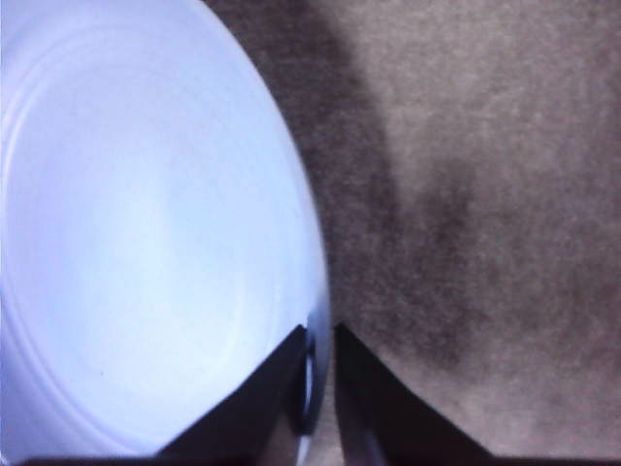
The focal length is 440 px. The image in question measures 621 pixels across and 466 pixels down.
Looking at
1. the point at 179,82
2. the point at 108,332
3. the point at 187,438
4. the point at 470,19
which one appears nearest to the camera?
the point at 187,438

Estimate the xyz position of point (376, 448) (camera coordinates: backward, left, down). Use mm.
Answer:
(-70, -9, 34)

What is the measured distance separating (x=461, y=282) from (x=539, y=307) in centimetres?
1.8

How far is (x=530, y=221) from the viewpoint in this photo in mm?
103

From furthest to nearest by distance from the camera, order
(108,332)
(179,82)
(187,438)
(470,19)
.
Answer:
1. (108,332)
2. (179,82)
3. (470,19)
4. (187,438)

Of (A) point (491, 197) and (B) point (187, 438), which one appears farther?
(A) point (491, 197)

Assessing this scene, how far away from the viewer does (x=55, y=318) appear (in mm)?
165

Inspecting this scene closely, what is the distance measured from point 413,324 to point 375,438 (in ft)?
0.171

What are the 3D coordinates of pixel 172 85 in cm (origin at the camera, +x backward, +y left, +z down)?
(-13.3, 4.4, -4.4)

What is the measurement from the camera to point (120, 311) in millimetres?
153

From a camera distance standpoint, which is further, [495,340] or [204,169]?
[204,169]

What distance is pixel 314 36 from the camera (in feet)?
0.398

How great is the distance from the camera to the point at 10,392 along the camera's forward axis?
17.5cm

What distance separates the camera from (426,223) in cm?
11.4

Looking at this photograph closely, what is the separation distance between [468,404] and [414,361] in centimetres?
1.7

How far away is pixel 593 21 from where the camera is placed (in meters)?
0.092

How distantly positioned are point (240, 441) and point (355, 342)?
47mm

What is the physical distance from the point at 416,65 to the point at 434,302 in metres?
0.061

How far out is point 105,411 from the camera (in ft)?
0.522

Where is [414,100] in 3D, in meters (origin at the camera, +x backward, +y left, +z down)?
(-0.111, -0.024, -0.033)

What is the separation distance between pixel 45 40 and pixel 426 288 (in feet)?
0.488

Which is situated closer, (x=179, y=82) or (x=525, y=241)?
(x=525, y=241)

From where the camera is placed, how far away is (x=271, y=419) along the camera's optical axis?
0.075 metres
